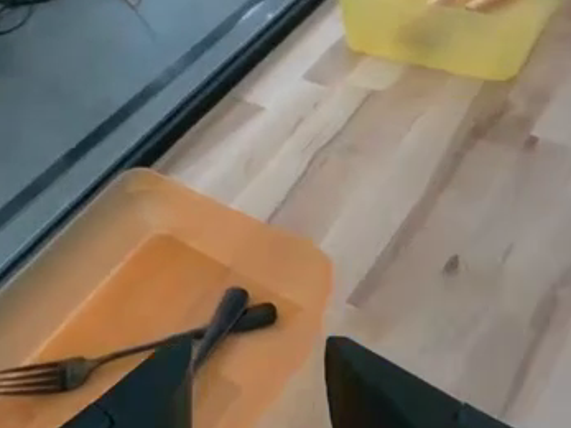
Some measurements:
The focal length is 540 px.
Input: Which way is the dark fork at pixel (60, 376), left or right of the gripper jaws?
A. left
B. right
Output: A.
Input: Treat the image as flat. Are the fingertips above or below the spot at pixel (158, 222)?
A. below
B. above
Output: A.
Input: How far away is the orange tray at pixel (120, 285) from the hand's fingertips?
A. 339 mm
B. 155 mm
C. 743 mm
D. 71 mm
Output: A.
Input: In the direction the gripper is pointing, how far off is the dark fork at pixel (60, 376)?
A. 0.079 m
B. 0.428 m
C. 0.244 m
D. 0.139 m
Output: C.
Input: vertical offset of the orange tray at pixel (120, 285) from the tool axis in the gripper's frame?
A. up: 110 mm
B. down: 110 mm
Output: B.
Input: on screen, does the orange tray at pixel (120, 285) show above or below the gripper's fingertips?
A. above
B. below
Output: A.
